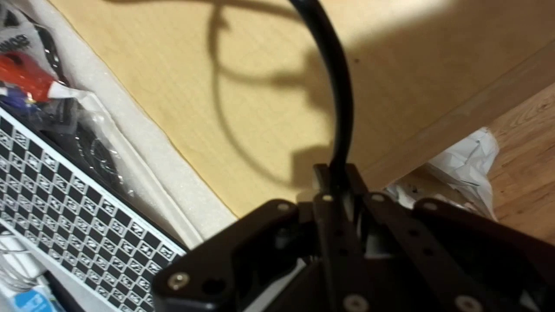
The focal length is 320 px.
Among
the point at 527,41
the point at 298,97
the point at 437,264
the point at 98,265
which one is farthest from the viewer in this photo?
the point at 98,265

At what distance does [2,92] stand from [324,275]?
1.362 ft

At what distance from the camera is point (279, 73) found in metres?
0.26

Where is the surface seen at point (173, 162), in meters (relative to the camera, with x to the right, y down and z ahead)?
(-0.109, 0.006, 0.327)

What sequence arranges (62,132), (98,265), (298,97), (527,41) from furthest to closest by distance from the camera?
(98,265), (62,132), (298,97), (527,41)

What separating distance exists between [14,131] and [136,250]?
0.643ft

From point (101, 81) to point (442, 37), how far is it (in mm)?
319

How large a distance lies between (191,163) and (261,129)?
9.1 centimetres

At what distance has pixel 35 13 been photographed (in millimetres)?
337

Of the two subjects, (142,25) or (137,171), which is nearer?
(142,25)

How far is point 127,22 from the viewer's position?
301 mm

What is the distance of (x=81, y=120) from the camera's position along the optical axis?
345mm

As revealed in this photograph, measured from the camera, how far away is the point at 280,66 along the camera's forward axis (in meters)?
0.26

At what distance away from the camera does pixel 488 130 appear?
0.92 m

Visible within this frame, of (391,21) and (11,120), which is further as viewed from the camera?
(11,120)

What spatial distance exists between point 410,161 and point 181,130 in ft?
0.70

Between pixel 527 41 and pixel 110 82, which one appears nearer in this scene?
pixel 527 41

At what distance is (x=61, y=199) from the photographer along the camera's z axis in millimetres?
379

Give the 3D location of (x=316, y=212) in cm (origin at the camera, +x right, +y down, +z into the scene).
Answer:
(1.4, 2.1, 11.9)

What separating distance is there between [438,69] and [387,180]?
0.09m

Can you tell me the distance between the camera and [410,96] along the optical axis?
0.738 feet

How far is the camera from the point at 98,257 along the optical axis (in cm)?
39.1

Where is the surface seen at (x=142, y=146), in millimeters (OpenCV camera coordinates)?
(-146, -11, 337)
